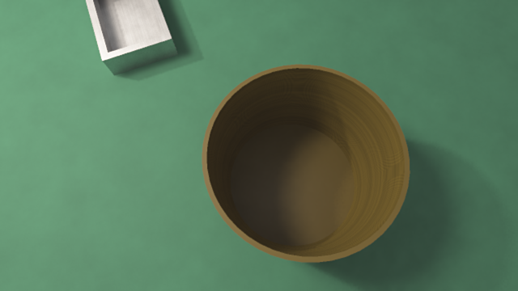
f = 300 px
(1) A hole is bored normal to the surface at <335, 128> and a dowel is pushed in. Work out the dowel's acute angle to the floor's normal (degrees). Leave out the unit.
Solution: 84
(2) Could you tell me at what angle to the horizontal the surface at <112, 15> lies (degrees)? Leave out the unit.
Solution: 0
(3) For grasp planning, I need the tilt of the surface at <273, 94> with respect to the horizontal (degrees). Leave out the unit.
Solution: 84
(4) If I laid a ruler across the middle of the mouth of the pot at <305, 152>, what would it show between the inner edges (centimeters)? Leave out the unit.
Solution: 16.1
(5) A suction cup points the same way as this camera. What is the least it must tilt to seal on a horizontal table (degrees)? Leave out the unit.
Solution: 20
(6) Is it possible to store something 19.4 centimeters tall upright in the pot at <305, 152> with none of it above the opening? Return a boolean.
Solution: False
